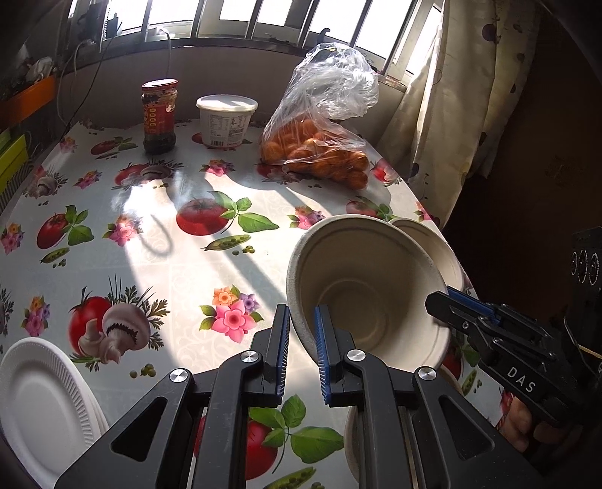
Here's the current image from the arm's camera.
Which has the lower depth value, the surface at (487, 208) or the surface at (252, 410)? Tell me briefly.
The surface at (252, 410).
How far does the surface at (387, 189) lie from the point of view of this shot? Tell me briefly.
Close to 43.0 centimetres.
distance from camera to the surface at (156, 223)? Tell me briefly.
Roughly 24.5 centimetres.
